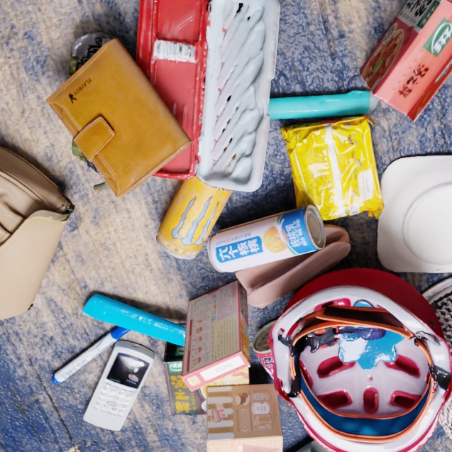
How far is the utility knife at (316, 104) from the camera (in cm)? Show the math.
Edge pixels: (267, 111), (378, 100)
Actual size across the view ≈ 12.7 cm
Apparent size = sqrt((378 - 267)^2 + (111 - 100)^2) = 112 px
Focal length ≈ 650 px
Distance = focal length * actual size / apparent size = 650 * 12.7 / 112 = 73.7 cm
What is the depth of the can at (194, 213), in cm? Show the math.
Edge pixels: (207, 184), (170, 255)
Actual size across the view ≈ 9.4 cm
Apparent size = sqrt((207 - 170)^2 + (255 - 184)^2) = 80 px
Distance = focal length * actual size / apparent size = 650 * 9.4 / 80 = 76.4 cm
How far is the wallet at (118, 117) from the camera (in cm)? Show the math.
Edge pixels: (78, 68), (156, 172)
Actual size across the view ≈ 13.6 cm
Apparent size = sqrt((156 - 78)^2 + (172 - 68)^2) = 130 px
Distance = focal length * actual size / apparent size = 650 * 13.6 / 130 = 68.0 cm
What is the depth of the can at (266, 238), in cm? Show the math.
Edge pixels: (208, 256), (324, 225)
Actual size across the view ≈ 14.2 cm
Apparent size = sqrt((324 - 208)^2 + (256 - 225)^2) = 120 px
Distance = focal length * actual size / apparent size = 650 * 14.2 / 120 = 76.9 cm
